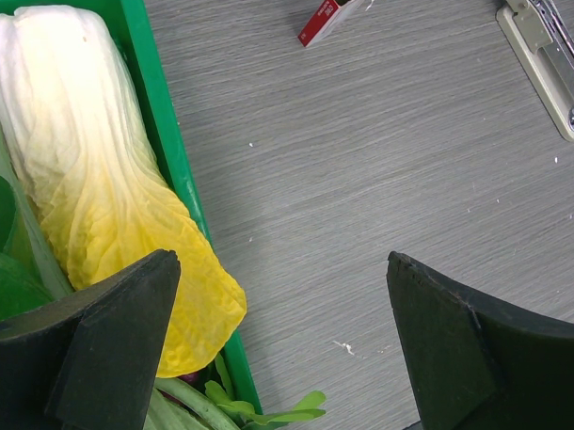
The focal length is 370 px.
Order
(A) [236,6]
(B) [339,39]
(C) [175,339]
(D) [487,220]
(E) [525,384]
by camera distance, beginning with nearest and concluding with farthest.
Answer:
(E) [525,384] → (C) [175,339] → (A) [236,6] → (B) [339,39] → (D) [487,220]

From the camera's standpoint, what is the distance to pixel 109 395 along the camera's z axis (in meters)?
0.092

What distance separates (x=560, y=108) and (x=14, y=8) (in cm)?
43.4

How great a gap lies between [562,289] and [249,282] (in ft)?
1.073

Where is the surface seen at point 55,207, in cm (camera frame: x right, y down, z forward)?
(-10.9, -0.4, 17.4)

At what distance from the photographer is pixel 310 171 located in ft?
0.976

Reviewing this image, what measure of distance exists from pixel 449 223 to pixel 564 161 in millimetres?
148

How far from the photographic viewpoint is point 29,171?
0.591ft

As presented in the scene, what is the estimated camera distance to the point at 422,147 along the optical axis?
32.2cm

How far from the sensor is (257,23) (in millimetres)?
279

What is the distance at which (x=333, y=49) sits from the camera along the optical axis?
29.6 cm

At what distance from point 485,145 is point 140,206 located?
12.02 inches

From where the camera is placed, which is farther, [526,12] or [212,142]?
[526,12]

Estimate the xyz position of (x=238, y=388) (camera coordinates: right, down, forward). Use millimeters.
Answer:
(-31, 109, 232)

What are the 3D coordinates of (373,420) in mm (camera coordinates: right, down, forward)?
(78, 185, 330)

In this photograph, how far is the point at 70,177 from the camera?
0.177m

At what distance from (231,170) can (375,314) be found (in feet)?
0.574

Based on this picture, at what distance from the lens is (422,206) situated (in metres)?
0.327

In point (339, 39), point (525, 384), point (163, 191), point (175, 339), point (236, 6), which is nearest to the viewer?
point (525, 384)

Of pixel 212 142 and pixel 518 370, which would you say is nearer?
pixel 518 370

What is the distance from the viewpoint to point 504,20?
12.90 inches

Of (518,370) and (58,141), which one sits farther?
(58,141)

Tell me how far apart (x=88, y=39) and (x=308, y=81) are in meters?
0.158
